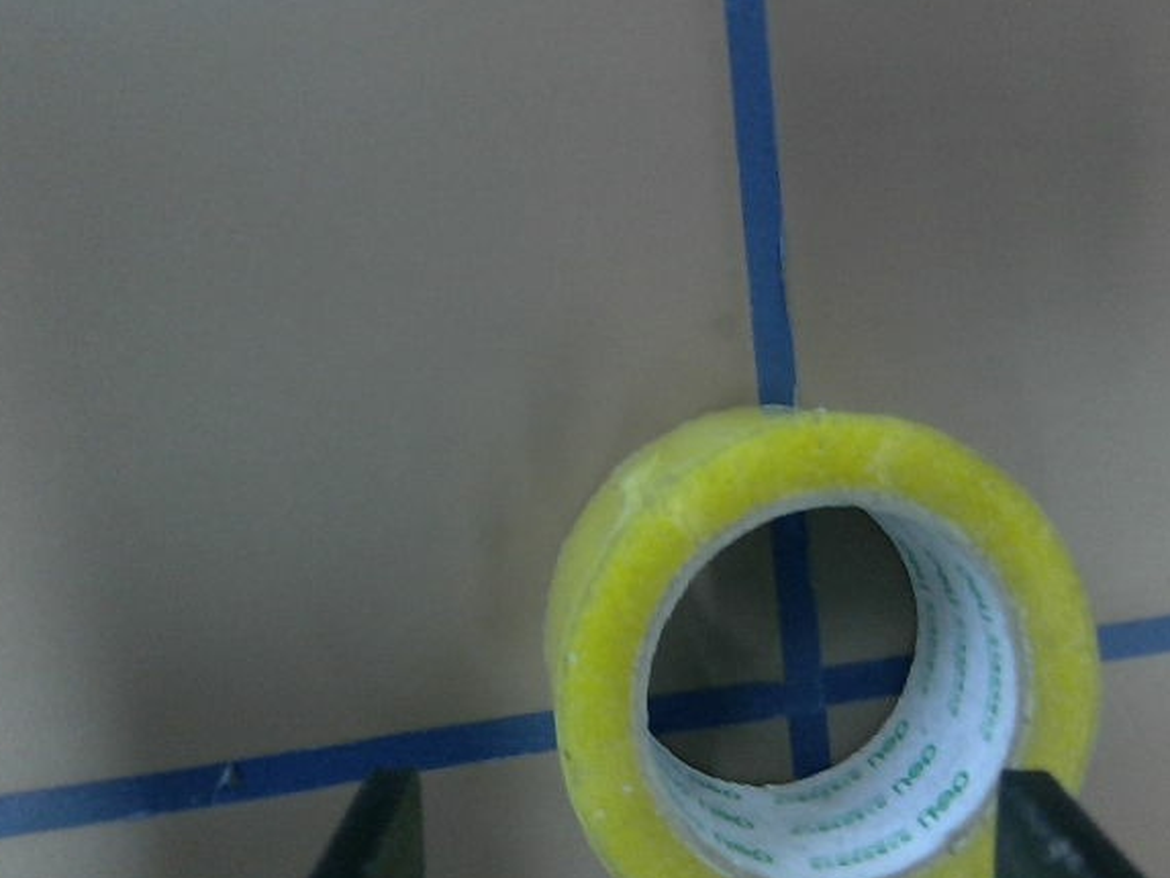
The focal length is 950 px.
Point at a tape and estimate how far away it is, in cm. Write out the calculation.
Pixel: (874, 846)
Edges: (552, 673), (1097, 673)
Size in pixels = 1097 - 552 = 545 px
Actual size ≈ 11.2 cm
Distance from the camera = focal length * actual size / size in pixels = 950 * 11.2 / 545 = 19.5 cm
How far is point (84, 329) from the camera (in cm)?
21.0
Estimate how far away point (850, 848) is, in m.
0.21
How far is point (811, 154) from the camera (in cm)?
22.8
